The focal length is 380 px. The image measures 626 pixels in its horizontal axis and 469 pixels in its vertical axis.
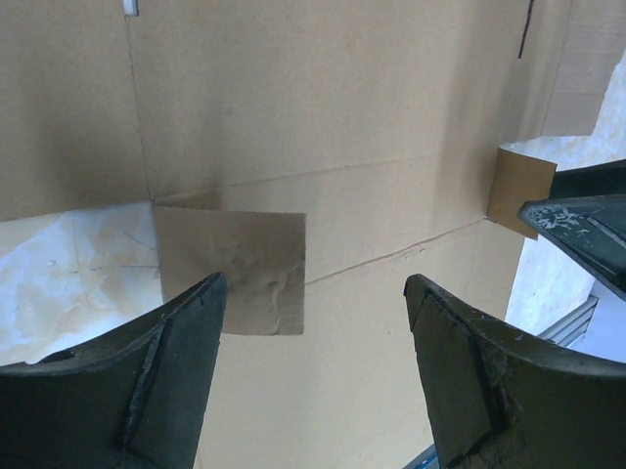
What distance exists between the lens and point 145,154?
13.6 centimetres

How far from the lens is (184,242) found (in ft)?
0.481

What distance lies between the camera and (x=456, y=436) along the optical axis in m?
0.098

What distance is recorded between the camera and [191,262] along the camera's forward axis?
149 mm

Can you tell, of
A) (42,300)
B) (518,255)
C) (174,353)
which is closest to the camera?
(174,353)

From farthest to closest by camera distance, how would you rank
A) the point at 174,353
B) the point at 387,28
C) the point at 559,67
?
the point at 559,67 → the point at 387,28 → the point at 174,353

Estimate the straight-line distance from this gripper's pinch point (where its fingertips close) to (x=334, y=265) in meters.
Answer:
0.070

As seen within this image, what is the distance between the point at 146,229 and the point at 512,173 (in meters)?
0.260

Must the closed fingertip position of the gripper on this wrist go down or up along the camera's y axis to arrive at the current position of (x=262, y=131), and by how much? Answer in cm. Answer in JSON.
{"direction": "up", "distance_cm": 6.3}

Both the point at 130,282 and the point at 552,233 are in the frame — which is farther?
the point at 552,233

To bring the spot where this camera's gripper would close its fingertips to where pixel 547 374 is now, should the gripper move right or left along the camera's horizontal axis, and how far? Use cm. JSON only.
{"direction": "right", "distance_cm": 3.5}

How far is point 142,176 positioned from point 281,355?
126 millimetres

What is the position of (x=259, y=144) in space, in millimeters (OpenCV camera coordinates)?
(-25, -39, 164)

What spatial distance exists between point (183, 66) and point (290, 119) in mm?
51

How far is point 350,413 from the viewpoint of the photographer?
284mm

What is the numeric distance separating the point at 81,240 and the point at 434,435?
13.4 cm

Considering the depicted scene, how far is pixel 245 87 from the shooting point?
0.152 m

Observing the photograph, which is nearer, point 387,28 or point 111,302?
point 111,302

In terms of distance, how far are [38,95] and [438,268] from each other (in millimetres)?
264

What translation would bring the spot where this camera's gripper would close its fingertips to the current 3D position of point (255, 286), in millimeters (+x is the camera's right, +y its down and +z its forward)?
(-25, 1, 0)

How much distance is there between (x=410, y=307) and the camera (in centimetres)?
14.6

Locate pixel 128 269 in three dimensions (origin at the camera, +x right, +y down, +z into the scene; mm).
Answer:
(-73, 13, 146)

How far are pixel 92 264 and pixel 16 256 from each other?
0.073 ft

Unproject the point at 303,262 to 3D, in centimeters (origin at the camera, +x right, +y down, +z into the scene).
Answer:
(-0.5, 1.0, 14.5)

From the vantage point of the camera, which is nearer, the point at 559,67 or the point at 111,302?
the point at 111,302

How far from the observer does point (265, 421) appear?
0.226 m

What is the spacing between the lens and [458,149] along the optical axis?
0.853 feet
